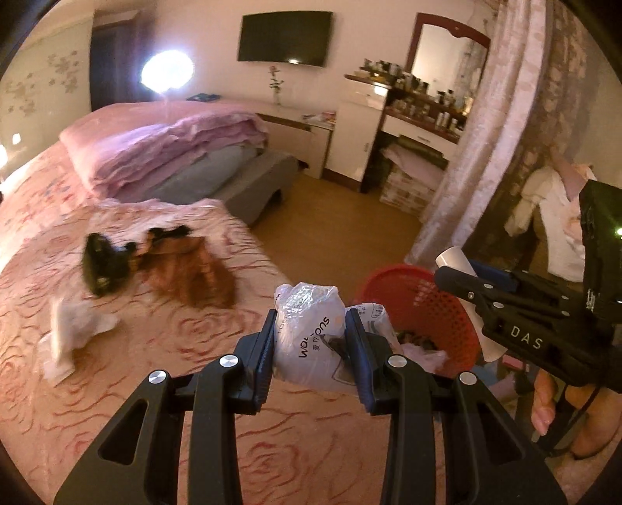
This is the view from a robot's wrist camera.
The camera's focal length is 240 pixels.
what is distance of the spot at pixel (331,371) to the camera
9.3 cm
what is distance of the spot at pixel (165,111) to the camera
86.1 cm
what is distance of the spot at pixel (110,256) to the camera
18.0 cm
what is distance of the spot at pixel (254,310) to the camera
22.0 cm
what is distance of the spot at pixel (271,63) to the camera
160.0 cm
